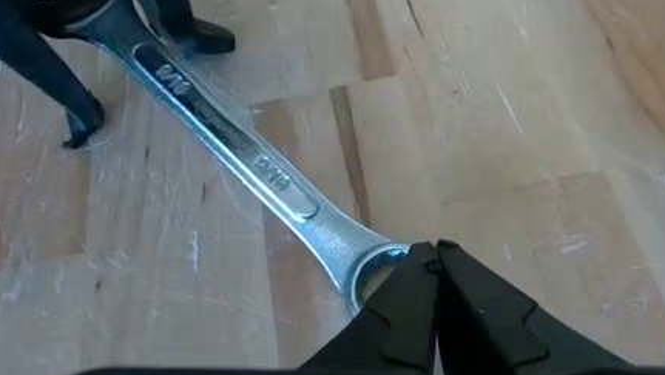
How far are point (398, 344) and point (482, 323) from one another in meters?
0.01

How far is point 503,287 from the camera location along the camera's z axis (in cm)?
8.0

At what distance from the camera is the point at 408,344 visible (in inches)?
2.48

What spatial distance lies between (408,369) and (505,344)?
0.045 ft

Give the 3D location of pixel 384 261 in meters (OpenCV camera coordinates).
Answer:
(0.013, 0.018, 0.119)

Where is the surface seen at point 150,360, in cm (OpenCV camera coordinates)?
(-4.2, 4.1, 12.3)

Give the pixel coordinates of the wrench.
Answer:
(230, 144)

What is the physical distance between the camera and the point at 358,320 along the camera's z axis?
0.07 m

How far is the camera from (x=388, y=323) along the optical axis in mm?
69

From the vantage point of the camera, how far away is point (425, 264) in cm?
9.3

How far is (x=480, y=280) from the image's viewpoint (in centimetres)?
8.2

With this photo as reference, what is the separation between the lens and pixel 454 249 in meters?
0.10

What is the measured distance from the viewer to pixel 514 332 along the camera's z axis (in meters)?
0.06
